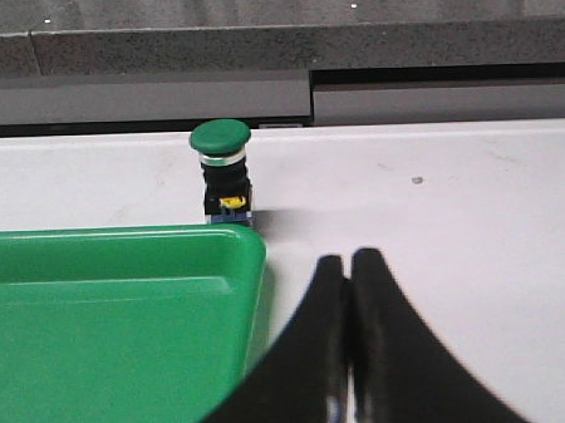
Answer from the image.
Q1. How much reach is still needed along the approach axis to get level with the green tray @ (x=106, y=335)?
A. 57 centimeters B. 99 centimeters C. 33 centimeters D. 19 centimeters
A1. D.

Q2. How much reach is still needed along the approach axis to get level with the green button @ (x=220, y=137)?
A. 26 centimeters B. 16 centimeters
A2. A.

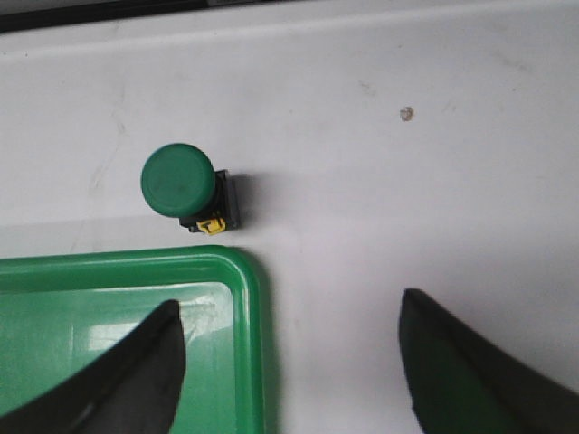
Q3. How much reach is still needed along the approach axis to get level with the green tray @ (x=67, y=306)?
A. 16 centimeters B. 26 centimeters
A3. A.

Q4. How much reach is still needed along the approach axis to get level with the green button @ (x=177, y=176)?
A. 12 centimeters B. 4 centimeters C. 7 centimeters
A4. A.

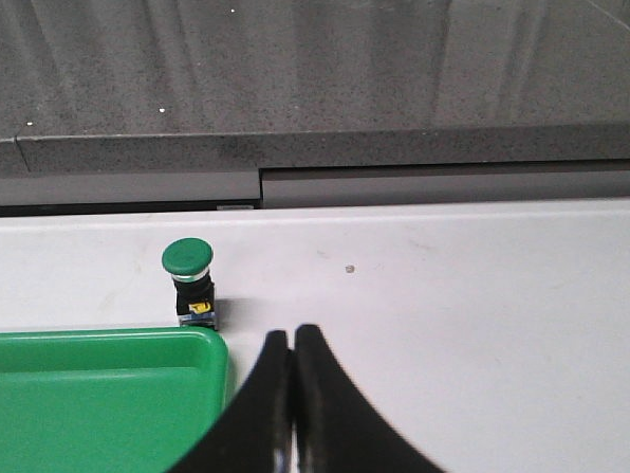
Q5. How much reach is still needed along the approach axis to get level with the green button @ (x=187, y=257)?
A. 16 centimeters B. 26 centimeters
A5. B.

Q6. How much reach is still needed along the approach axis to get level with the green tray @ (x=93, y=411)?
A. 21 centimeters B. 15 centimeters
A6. A.

